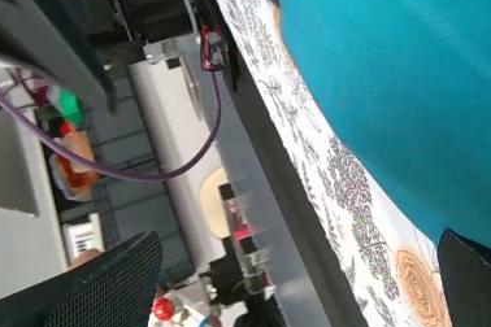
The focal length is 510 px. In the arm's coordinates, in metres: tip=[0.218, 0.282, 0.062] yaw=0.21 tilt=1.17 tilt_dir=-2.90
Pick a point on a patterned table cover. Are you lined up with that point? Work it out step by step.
Patterned table cover: at (389, 260)
Going straight down, the gripper lands at: (413, 198)
Offset right in the picture ~ -0.019 m
Offset up in the picture ~ -0.082 m
Picture right, in the arm's axes = (cos(yaw), sin(yaw)) = (cos(0.21), sin(0.21)) = (0.978, 0.208)
Picture up, in the arm's axes = (-sin(yaw), cos(yaw)) = (-0.208, 0.978)
Move = offset right * picture right + offset up * picture up = -0.019 * (0.978, 0.208) + (-0.082) * (-0.208, 0.978) = (-0.002, -0.084) m
Goal = tip + move = (0.218, 0.282) + (-0.002, -0.084) = (0.216, 0.198) m
Distance to move = sqrt((-0.002)**2 + (-0.084)**2) = 0.084 m
Lined up (within 0.02 m)? 0.084 >= 0.02, so no
